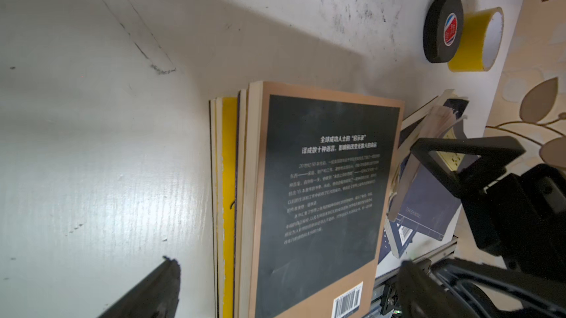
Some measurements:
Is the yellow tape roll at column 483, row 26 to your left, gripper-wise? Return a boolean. False
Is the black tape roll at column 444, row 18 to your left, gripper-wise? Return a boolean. False
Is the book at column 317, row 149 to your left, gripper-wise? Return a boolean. False
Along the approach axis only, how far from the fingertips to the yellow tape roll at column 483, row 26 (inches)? 12 in
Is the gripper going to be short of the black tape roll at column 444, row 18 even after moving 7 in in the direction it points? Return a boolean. True
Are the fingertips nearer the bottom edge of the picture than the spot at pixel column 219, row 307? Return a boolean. False
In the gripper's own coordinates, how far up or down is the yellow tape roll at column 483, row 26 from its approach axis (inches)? Up by 4 in
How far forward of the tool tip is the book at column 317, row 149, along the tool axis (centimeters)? 7 cm
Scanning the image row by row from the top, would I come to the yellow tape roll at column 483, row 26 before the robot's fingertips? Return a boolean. True
